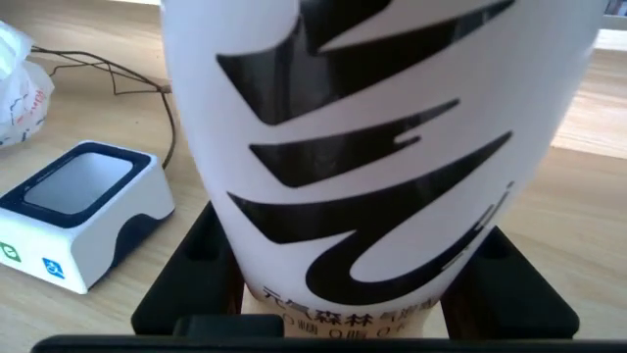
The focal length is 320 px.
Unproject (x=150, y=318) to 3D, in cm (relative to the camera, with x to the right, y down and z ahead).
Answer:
(-3.4, 3.0, 6.7)

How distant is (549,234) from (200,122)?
37.9 cm

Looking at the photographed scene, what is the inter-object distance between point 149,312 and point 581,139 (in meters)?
0.547

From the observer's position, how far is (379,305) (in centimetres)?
7.3

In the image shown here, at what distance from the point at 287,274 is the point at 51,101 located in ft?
2.173

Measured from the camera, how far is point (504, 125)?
0.050 m

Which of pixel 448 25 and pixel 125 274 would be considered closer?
pixel 448 25

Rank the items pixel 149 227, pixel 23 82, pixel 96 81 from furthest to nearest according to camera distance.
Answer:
pixel 96 81, pixel 23 82, pixel 149 227

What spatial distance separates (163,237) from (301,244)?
280mm

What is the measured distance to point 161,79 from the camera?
24.83 inches

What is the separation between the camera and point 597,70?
386 mm

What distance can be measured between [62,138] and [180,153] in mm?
176

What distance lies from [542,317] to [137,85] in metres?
0.690

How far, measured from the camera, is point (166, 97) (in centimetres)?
57.2

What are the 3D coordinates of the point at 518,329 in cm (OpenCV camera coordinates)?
(4.2, 3.2, 6.6)

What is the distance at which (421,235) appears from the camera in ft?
0.200

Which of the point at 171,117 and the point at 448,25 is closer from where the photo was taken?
the point at 448,25

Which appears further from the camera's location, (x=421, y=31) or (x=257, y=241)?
(x=257, y=241)

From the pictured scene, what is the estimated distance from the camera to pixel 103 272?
253 millimetres

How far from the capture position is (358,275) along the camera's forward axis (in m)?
0.066

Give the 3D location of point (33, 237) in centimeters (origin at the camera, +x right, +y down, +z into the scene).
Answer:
(-19.9, 4.5, 22.9)

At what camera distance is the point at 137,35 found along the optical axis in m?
0.605

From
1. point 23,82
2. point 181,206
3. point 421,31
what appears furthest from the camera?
point 23,82
